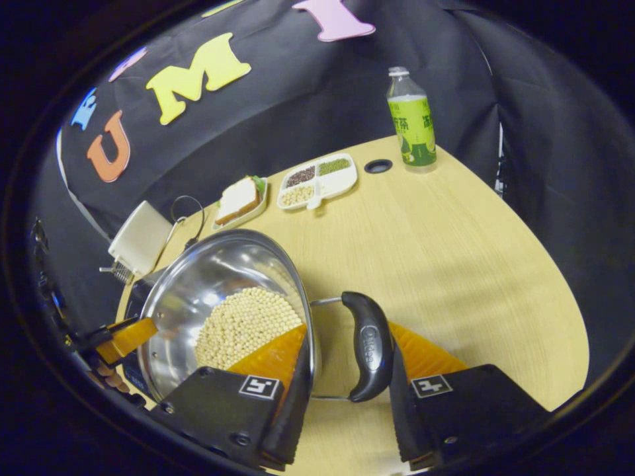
- What's the depth of the point at 293,133 in this frame?
- About 0.580 m.
- What's the depth of the point at 324,112 in this frame?
- About 0.531 m.
- What's the depth of the point at 487,324 in this frame?
- About 0.136 m.
- What's the depth of the point at 419,260 in this frame?
- About 0.220 m.
- What's the depth of the point at 356,338 in this frame?
- About 0.105 m.
- What's the depth of the point at 329,282 in this frame?
- About 0.252 m.
- Guess how far the point at 331,256 is from the lens.
- About 0.279 m.
